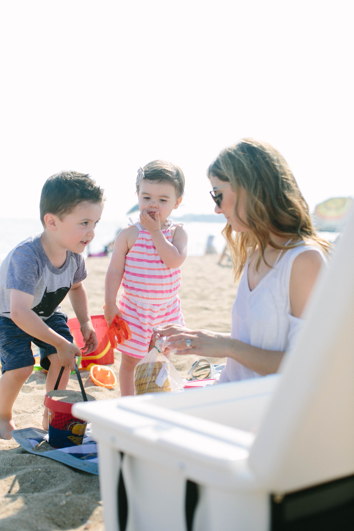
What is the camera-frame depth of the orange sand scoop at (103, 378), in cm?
343.4
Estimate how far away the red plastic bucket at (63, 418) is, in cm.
216.0
